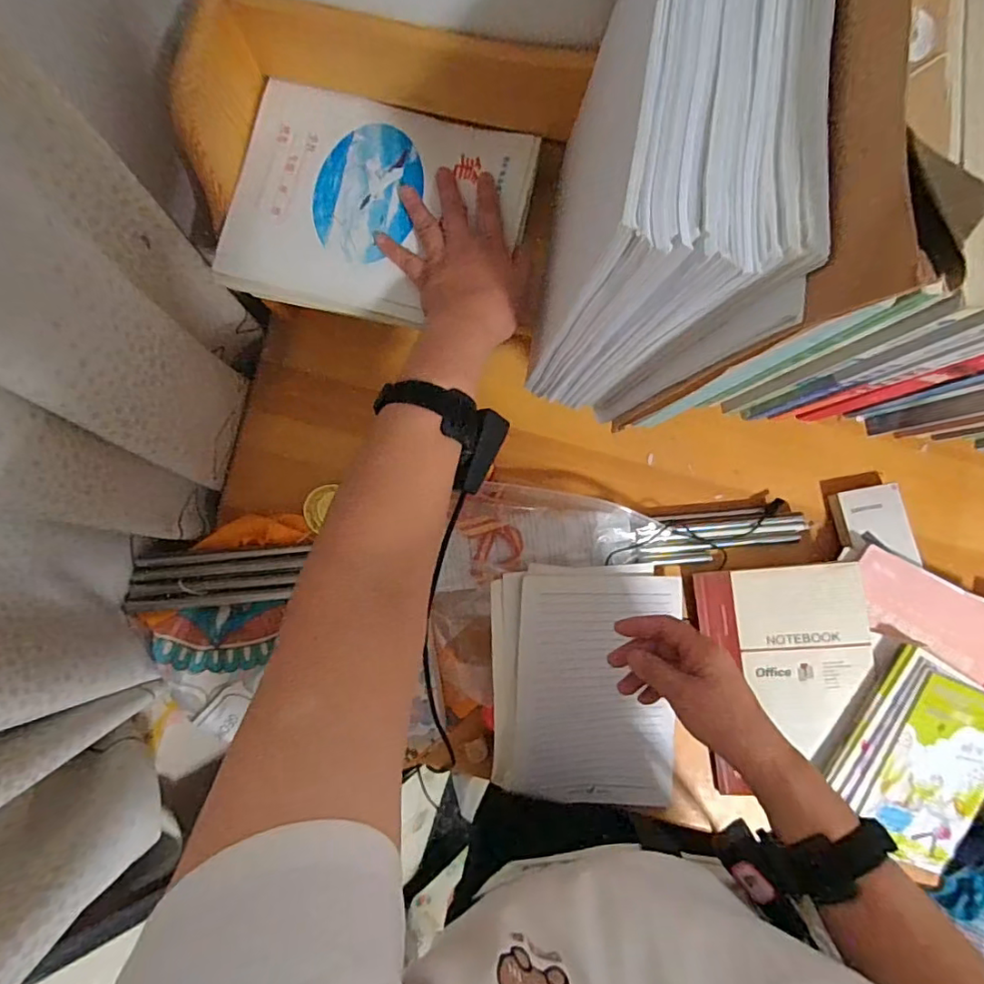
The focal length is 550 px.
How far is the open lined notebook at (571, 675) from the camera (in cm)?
59.7
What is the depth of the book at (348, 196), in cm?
49.4
